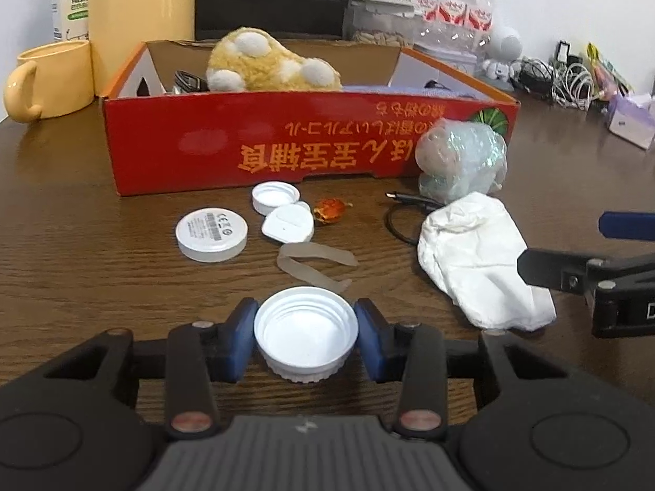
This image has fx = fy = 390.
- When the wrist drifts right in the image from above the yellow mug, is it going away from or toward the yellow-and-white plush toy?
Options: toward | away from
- toward
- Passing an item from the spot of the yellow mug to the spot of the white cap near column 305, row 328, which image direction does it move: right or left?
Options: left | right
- right
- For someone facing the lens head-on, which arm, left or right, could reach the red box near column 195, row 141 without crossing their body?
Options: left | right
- right
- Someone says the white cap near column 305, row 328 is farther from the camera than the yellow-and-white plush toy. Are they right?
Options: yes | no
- no
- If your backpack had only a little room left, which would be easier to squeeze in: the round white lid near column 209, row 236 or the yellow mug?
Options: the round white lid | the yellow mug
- the round white lid
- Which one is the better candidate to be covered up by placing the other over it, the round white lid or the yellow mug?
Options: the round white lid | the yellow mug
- the round white lid
